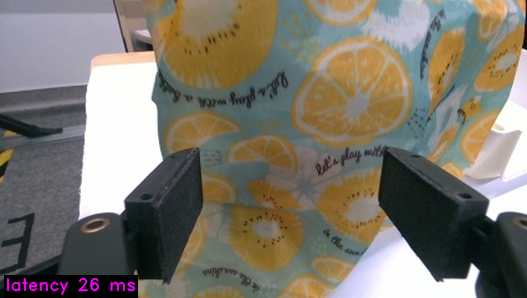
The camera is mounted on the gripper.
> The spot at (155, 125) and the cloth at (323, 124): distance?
roughly 262 millimeters
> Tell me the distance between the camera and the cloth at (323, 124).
roughly 114 millimeters
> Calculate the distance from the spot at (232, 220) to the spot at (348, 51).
roughly 121 millimeters
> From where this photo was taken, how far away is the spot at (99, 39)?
roughly 1262 millimeters
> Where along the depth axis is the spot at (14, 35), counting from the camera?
roughly 1122 millimeters
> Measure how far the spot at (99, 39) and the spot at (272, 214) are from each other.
roughly 1454 millimeters
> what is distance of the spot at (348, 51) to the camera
roughly 100 millimeters
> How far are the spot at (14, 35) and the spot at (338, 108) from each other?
roughly 1546 millimeters
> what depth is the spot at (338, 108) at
roughly 107 millimeters
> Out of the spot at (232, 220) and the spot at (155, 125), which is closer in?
the spot at (232, 220)
